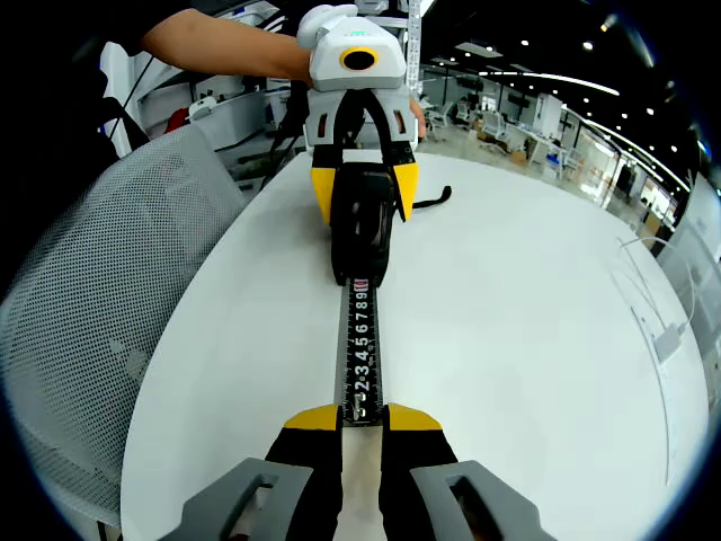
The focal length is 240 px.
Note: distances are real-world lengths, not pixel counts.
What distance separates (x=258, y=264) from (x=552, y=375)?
27.1cm

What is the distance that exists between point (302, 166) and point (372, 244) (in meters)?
0.317

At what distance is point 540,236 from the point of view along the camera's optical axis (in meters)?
0.263

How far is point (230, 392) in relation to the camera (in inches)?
4.93

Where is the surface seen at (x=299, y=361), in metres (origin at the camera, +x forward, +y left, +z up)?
(0.145, 0.042, -0.048)

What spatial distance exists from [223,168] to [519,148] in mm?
4911

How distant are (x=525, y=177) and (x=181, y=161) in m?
0.689

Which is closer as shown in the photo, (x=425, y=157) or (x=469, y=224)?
(x=469, y=224)

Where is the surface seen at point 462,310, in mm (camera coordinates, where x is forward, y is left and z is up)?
(176, -77, -19)

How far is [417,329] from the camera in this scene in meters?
0.164

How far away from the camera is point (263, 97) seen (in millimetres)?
876

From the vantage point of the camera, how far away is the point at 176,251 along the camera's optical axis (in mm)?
201

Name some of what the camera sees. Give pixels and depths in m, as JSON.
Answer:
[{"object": "case", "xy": [363, 232], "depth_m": 0.161}, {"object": "blade", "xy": [361, 351], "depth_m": 0.138}]

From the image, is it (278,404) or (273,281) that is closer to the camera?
(278,404)

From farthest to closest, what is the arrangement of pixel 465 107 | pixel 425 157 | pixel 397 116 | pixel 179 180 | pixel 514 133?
pixel 465 107 → pixel 514 133 → pixel 425 157 → pixel 179 180 → pixel 397 116

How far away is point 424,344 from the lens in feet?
0.512

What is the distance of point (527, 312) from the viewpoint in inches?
6.87

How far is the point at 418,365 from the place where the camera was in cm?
14.5
